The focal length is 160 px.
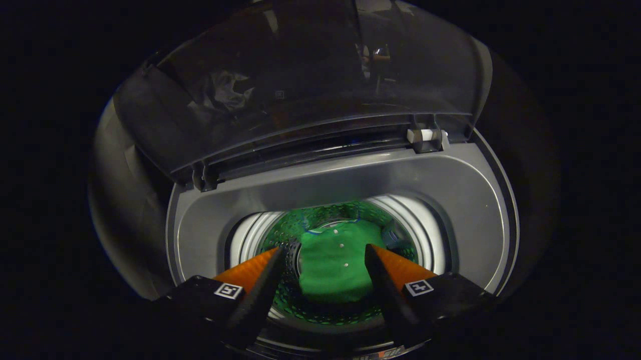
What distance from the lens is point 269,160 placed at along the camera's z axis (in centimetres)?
14.1

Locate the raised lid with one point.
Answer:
(300, 95)

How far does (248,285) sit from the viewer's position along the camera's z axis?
0.072m

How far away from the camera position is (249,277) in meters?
0.083

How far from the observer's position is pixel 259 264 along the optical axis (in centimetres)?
10.6

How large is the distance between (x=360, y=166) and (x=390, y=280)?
0.323ft

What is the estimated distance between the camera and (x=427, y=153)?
0.382 feet

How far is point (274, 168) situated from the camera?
0.448ft

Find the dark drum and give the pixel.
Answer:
[400, 240]

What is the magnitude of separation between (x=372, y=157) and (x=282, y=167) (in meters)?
0.076

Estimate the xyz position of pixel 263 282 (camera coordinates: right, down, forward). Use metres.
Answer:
(-0.040, 0.076, 0.079)

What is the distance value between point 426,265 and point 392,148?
0.495ft

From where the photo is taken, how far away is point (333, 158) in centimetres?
12.9

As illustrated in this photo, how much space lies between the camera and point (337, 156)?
0.426 ft

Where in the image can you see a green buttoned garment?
(333, 267)

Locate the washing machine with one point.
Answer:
[450,190]

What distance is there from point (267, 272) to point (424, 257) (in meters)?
0.161

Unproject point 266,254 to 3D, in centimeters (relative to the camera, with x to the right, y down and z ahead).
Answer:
(-5.3, 7.5, 12.5)
